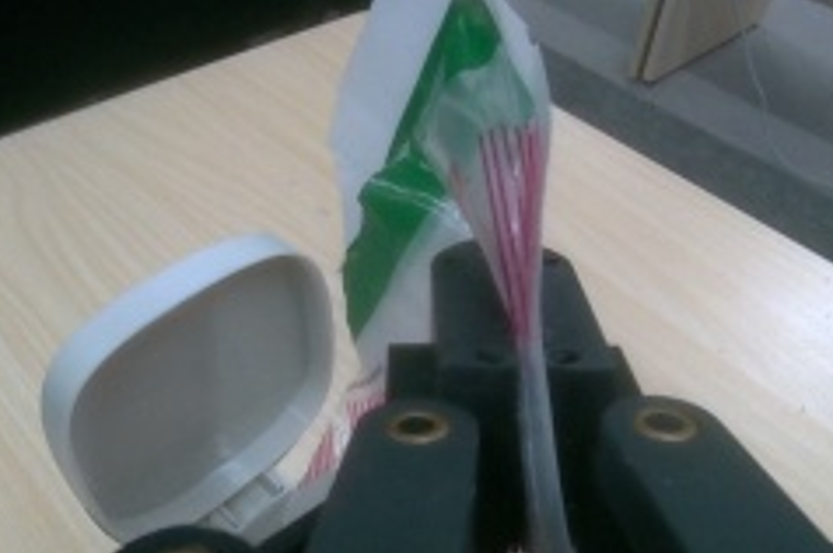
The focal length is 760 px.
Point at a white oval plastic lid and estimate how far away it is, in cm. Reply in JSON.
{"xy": [190, 379], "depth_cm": 18.3}
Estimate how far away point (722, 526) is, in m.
0.06
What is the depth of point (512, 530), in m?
0.08
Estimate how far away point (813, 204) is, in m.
1.56
